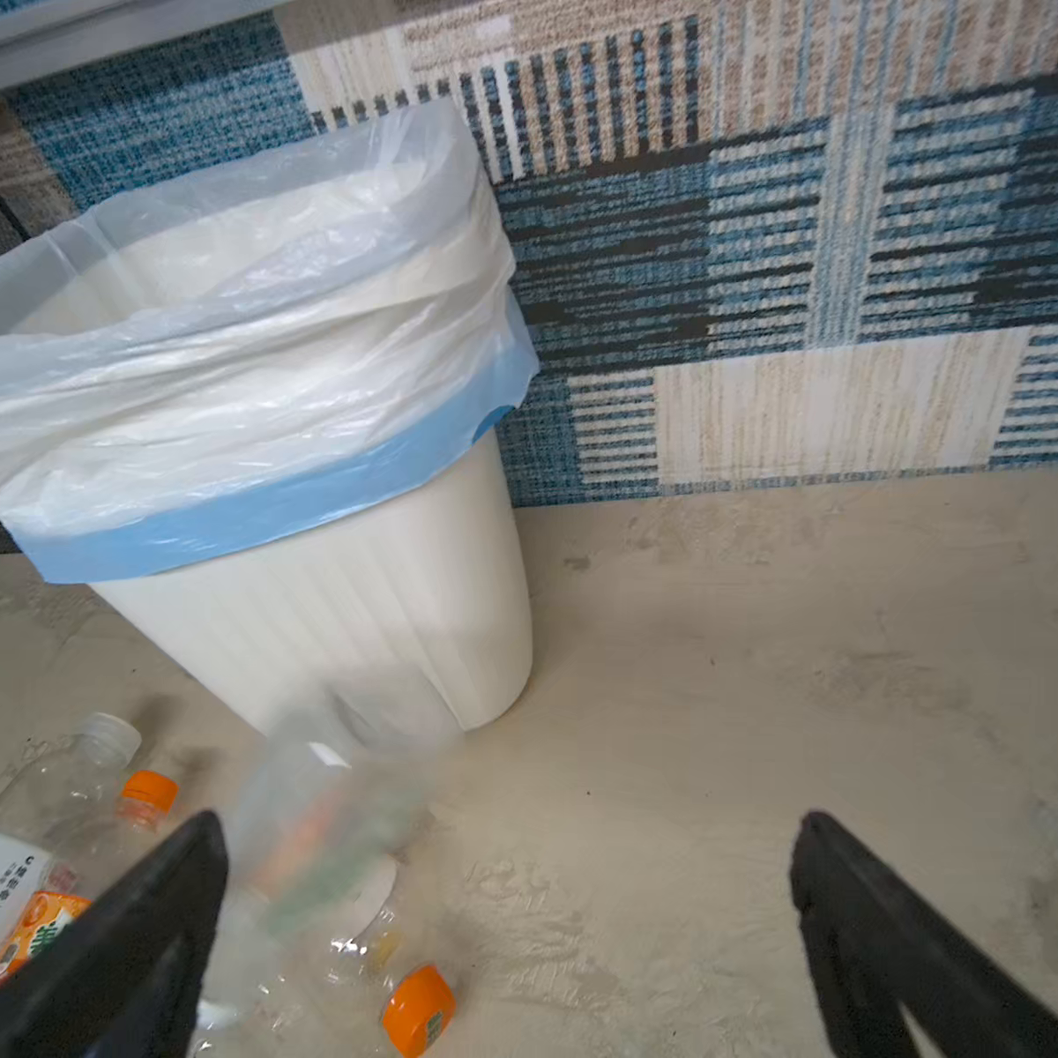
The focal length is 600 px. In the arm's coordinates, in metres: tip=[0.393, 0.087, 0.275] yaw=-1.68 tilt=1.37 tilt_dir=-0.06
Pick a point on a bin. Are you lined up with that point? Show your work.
Bin: at (372, 597)
Going straight down, the gripper lands: below the picture
Offset right in the picture ≈ -0.086 m
Offset up in the picture ≈ 0.160 m
Picture right, in the arm's axes = (cos(yaw), sin(yaw)) = (cos(-1.68), sin(-1.68)) = (-0.109, -0.994)
Picture up, in the arm's axes = (-sin(yaw), cos(yaw)) = (0.994, -0.109)
Move = offset right × picture right + offset up × picture up = -0.086 × (-0.109, -0.994) + 0.160 × (0.994, -0.109) = (0.168, 0.068) m
Target = tip + move = (0.393, 0.087) + (0.168, 0.068) = (0.561, 0.155) m
Distance to move = √(0.168² + 0.068²) = 0.181 m
Lined up (within 0.02 m)? 0.181 ≥ 0.02, so no
